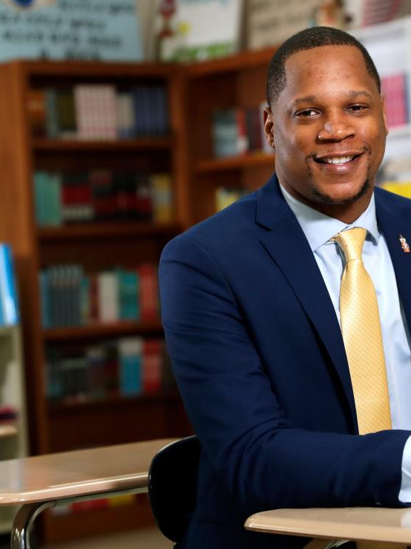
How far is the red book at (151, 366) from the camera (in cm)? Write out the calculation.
Opposite edges: (152, 339), (152, 392)
Actual size ≈ 26.7 cm
Size in pixels = 392 - 339 = 53 px
Focal length ≈ 1240 px
Distance = focal length · actual size / size in pixels = 1240 · 26.7 / 53 = 624.7 cm
